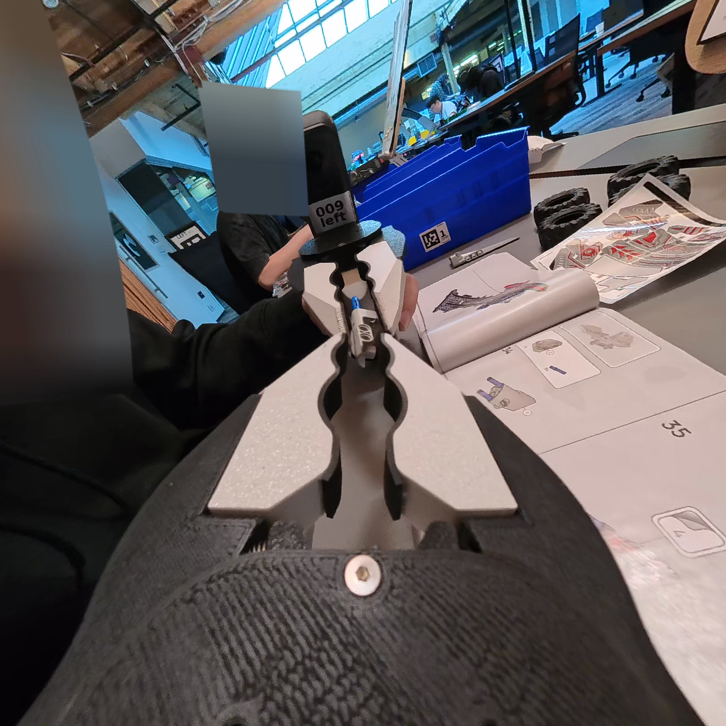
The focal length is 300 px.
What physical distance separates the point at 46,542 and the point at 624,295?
41.2 centimetres

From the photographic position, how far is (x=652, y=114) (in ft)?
8.803

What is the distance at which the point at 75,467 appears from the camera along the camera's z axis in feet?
0.756

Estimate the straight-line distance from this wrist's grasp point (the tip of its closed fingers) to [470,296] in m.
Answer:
0.219

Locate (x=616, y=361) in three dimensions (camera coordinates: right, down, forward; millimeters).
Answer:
(154, -1, 185)

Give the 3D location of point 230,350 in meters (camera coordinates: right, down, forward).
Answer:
(-0.158, -0.015, 0.362)

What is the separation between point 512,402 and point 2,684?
309 mm

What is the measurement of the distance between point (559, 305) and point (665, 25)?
87.49 inches

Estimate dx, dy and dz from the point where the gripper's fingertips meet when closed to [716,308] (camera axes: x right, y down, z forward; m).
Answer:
(0.212, -0.018, 0.030)

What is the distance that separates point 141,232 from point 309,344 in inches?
203.60

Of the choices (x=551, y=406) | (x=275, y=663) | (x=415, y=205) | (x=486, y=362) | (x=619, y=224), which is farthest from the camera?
(x=415, y=205)

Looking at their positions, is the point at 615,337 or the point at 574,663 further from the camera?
the point at 615,337

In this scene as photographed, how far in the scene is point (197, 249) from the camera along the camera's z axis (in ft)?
3.661

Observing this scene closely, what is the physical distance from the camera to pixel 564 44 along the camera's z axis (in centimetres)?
278.3

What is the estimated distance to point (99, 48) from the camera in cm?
342.6

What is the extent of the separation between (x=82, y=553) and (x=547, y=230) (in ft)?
1.543

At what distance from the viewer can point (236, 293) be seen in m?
1.142

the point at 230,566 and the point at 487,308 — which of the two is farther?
the point at 487,308

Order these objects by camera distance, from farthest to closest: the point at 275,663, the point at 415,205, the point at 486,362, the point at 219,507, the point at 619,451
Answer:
the point at 415,205, the point at 486,362, the point at 619,451, the point at 219,507, the point at 275,663

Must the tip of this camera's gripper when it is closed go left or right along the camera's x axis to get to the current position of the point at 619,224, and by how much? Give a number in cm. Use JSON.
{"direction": "right", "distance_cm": 23.3}

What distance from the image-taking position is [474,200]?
0.426 m

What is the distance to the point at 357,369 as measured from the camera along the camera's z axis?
32.7 cm

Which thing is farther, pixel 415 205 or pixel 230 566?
pixel 415 205

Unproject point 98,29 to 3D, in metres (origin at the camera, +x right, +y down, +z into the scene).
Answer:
(-2.839, -3.577, 3.265)

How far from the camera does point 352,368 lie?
33.1cm

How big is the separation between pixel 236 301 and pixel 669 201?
1157 millimetres

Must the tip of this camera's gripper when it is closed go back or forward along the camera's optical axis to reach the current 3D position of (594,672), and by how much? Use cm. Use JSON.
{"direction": "back", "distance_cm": 11.2}
